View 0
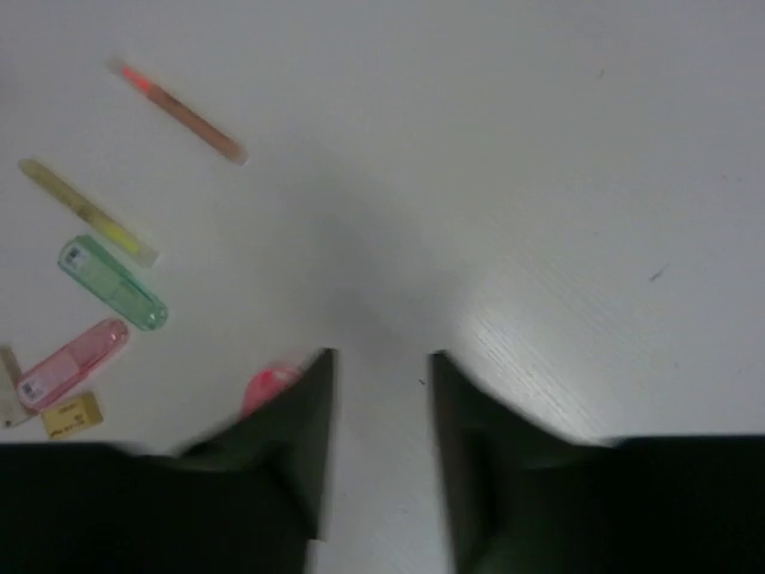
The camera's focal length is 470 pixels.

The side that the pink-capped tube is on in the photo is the left.
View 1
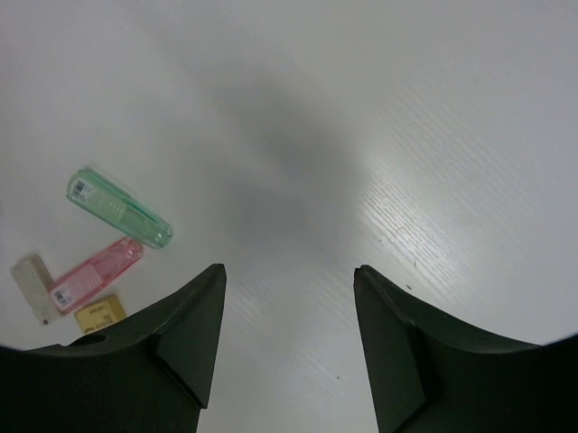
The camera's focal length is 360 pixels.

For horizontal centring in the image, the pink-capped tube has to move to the right.
